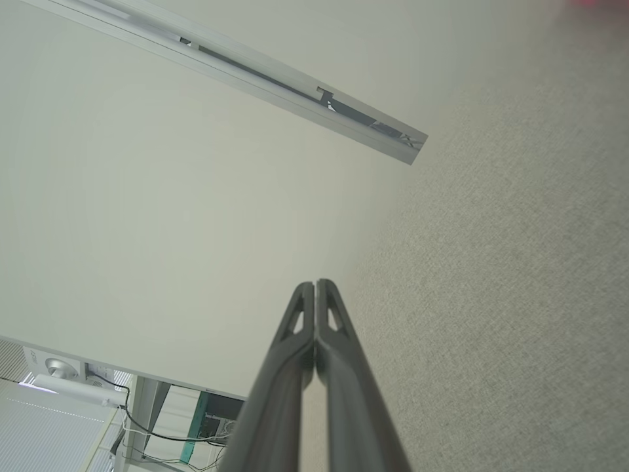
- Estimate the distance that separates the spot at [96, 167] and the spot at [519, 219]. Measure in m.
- About 0.844 meters
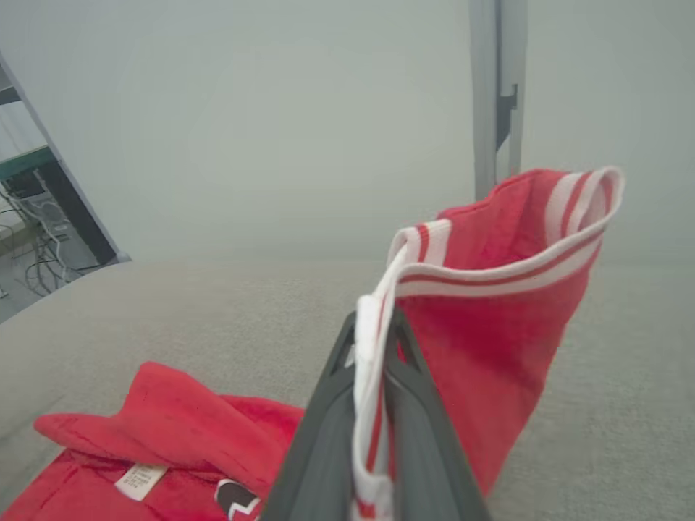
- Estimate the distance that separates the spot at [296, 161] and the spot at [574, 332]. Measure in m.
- About 0.582 meters
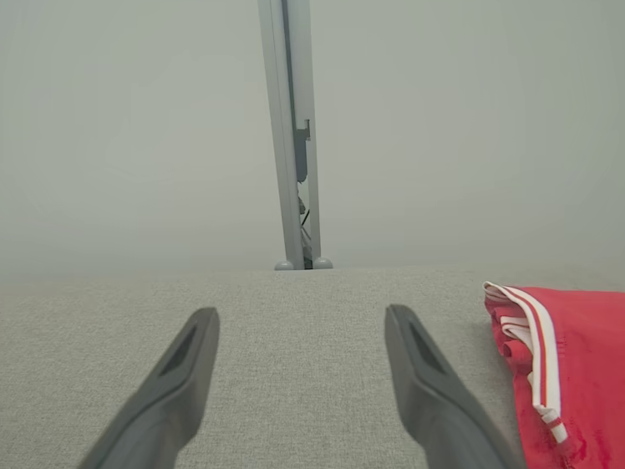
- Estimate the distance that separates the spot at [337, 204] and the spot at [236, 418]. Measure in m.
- About 0.537 meters
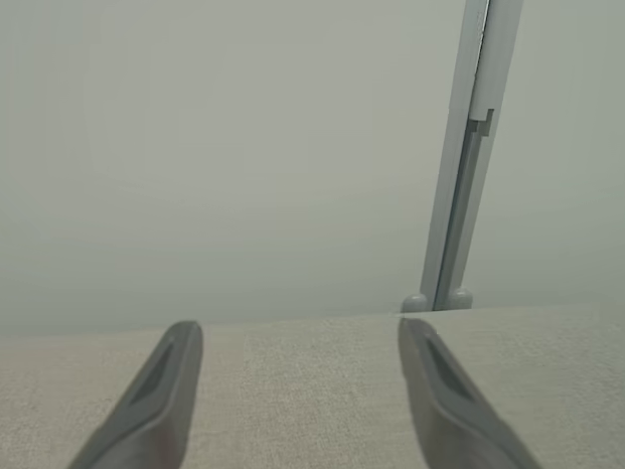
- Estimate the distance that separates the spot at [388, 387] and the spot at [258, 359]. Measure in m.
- About 0.095 meters
